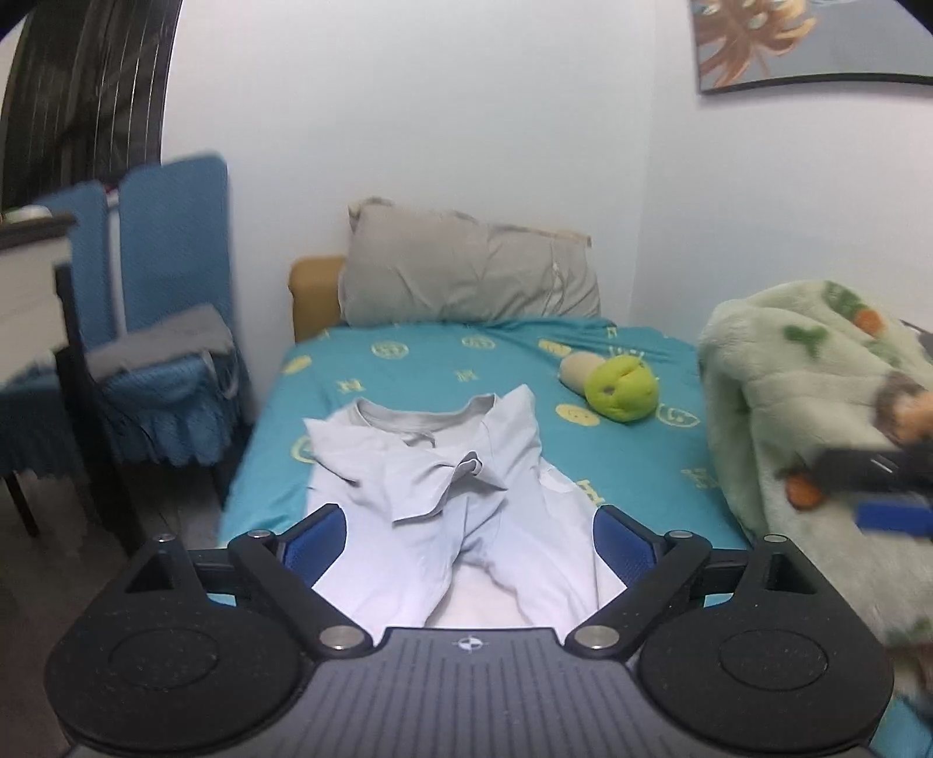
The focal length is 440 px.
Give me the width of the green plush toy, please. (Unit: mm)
~96 mm
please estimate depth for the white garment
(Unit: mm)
~389 mm
